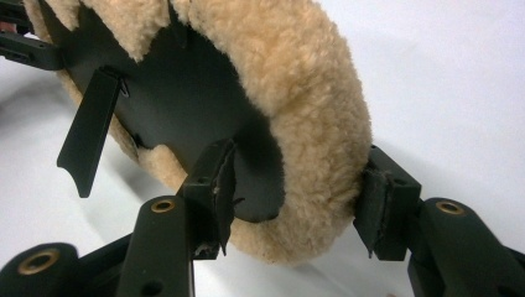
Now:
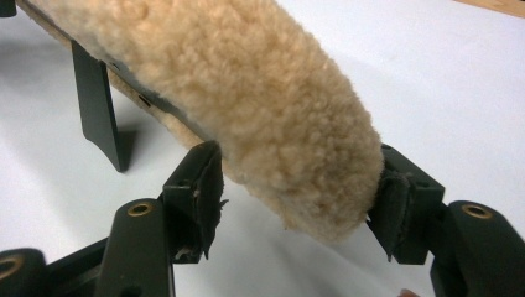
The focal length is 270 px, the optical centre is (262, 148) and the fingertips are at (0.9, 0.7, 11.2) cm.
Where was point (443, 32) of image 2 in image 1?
[468, 12]
